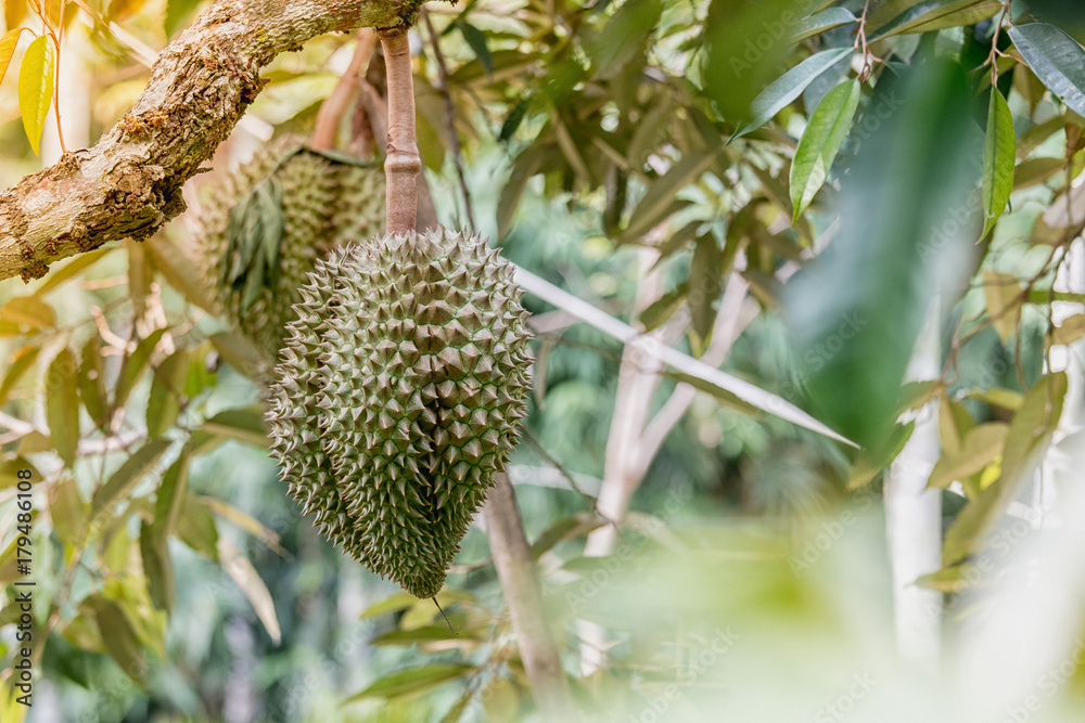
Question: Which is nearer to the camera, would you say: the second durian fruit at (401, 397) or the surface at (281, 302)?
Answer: second durian fruit at (401, 397)

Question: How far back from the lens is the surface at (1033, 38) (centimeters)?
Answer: 55.0

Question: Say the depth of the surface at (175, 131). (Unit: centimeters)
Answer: 58.8

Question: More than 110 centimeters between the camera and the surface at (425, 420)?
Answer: no

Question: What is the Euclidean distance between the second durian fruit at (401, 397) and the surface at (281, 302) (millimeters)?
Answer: 226

